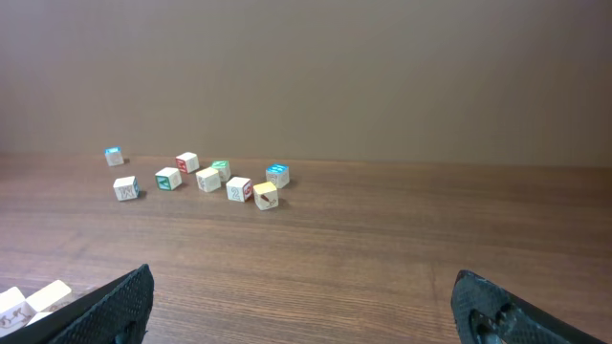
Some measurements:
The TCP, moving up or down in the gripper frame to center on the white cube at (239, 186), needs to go 15.6cm down.
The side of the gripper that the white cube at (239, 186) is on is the left.
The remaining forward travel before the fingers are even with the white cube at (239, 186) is 36.6cm.
